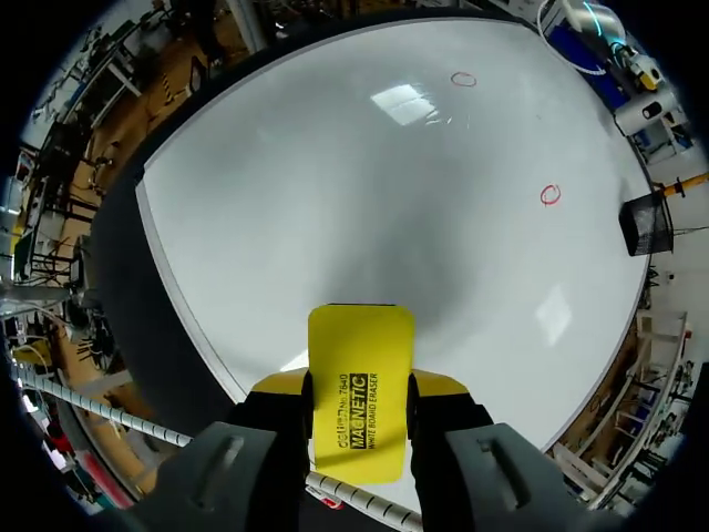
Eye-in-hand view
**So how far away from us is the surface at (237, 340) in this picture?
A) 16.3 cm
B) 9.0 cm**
A

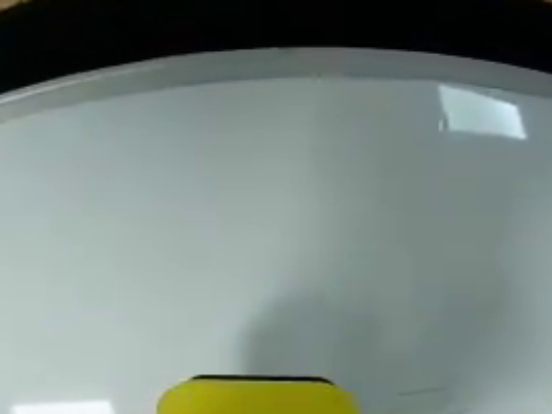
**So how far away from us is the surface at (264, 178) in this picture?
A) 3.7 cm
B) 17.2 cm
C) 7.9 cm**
B

